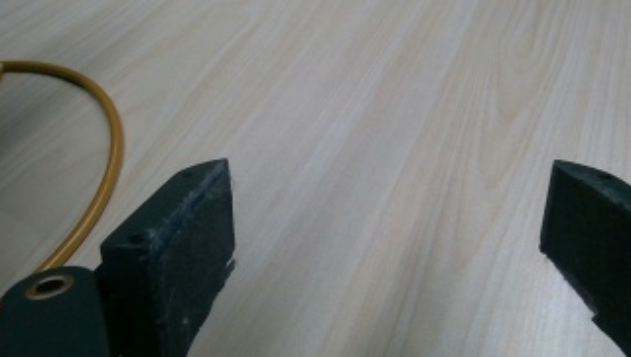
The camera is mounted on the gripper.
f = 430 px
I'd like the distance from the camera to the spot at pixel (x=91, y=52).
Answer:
Approx. 25.3cm
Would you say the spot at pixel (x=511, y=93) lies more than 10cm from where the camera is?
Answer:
Yes
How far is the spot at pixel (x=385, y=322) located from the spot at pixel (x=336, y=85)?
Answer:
Approx. 12.4cm
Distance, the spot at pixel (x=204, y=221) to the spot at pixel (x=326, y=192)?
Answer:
Approx. 10.8cm
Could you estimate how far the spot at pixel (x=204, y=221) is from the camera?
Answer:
Approx. 8.6cm
